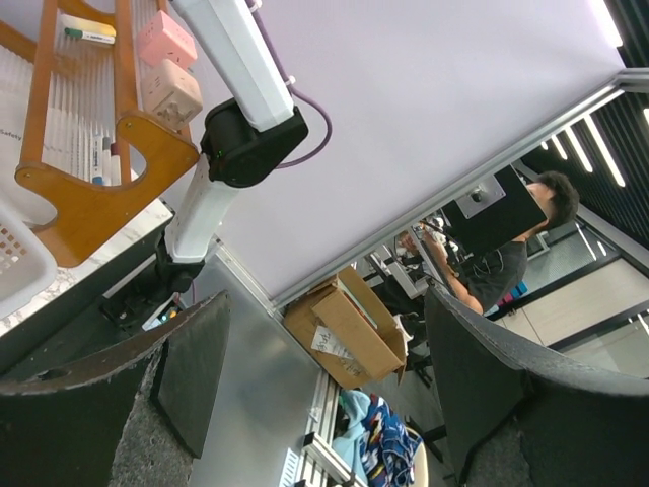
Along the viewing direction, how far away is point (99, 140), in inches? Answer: approximately 23.5in
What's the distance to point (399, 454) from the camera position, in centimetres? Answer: approximately 113.4cm
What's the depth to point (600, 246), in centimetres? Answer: approximately 463.5cm
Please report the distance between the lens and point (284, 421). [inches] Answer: approximately 32.8in
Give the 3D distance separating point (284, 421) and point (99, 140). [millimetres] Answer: approximately 634mm
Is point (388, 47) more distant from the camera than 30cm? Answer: yes
